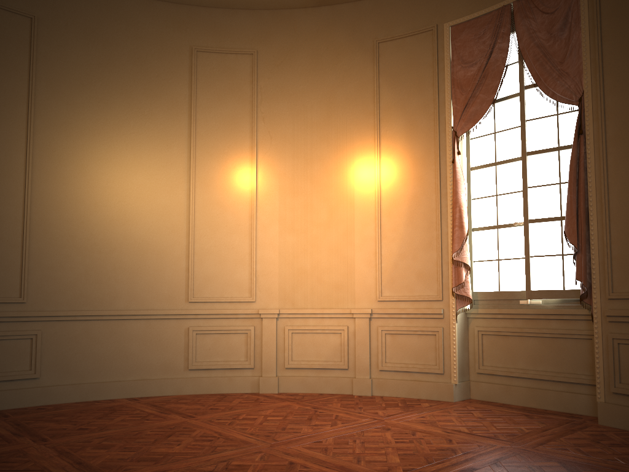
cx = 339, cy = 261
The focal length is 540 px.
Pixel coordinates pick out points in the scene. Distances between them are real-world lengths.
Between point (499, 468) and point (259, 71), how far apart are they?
482cm

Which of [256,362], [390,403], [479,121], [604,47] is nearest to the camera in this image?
[604,47]

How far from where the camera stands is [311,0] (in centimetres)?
599

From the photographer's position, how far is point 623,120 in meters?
4.15

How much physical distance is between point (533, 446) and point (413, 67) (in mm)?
3890

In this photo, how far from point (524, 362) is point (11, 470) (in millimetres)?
4058

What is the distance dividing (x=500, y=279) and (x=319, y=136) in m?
2.47

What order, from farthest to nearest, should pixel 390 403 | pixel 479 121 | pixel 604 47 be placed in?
pixel 479 121 → pixel 390 403 → pixel 604 47

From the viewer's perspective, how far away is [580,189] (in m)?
4.41

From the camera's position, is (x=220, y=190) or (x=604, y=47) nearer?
(x=604, y=47)

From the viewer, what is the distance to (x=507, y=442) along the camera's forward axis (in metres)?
3.70

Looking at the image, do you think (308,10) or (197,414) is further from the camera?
(308,10)

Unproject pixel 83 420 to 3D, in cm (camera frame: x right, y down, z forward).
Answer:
(-210, 131, 447)

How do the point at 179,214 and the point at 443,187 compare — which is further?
the point at 179,214

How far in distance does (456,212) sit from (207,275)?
2.70 meters

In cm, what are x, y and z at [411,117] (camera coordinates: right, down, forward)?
(74, -149, 566)

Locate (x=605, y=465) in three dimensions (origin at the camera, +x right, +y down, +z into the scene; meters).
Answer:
(1.54, 1.19, 3.16)

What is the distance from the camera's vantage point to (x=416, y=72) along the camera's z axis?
566 centimetres

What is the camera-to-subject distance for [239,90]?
6079mm

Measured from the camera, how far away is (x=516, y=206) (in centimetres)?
515

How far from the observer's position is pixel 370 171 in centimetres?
581

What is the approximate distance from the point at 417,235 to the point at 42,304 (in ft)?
12.2

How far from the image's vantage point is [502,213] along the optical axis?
5.26 m
